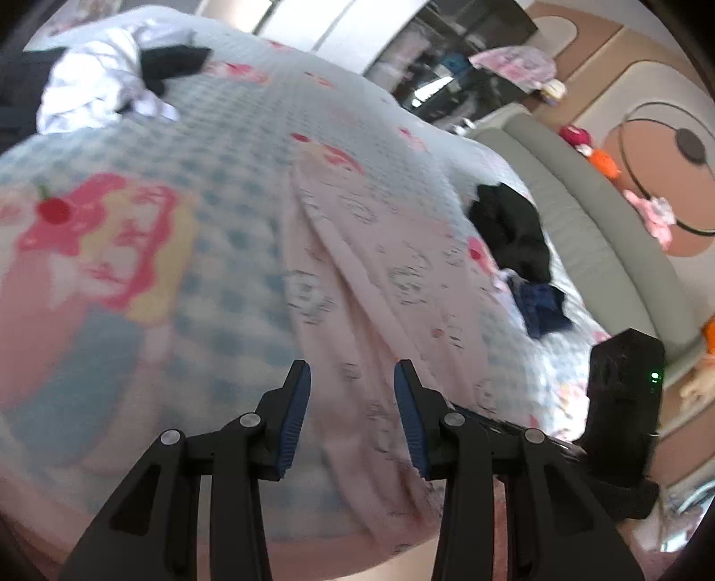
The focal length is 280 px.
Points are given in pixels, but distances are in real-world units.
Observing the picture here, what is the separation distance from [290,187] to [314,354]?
0.541 feet

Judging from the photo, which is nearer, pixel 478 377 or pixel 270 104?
pixel 478 377

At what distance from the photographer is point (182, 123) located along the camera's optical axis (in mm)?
223

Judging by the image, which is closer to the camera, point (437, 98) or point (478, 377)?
point (478, 377)

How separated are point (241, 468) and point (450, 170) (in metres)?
0.895

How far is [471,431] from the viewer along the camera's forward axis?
0.234 ft

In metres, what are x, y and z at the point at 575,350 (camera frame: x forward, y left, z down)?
(0.446, -0.489, 0.114)

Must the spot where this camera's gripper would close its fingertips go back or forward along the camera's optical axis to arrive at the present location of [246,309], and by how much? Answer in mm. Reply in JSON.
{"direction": "forward", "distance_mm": 25}

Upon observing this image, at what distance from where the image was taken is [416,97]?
1.645m

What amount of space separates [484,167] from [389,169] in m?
0.618

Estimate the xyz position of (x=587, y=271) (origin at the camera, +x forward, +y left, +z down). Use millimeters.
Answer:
(706, -838, -95)

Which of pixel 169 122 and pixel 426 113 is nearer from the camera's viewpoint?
pixel 169 122

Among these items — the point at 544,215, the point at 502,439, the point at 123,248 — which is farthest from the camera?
the point at 544,215

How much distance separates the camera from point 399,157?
56.2 centimetres

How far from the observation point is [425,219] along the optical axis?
1.327 feet

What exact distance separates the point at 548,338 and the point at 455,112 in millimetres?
2074

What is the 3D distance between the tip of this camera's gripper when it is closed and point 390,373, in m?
0.065

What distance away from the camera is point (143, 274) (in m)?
0.119

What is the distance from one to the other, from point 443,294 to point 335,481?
23.0 centimetres

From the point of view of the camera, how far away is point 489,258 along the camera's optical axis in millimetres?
514

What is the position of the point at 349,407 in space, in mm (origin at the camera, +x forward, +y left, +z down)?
(153, 0, 64)

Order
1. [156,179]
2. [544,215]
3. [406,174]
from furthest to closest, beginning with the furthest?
[544,215]
[406,174]
[156,179]

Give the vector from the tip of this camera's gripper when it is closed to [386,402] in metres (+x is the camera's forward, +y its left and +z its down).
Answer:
(0.039, -0.024, 0.033)

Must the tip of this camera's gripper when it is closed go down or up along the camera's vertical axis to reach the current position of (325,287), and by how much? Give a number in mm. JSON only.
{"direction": "up", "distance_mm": 42}

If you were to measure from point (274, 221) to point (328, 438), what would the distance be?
161 millimetres

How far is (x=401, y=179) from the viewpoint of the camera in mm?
475

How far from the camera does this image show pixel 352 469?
13.2 cm
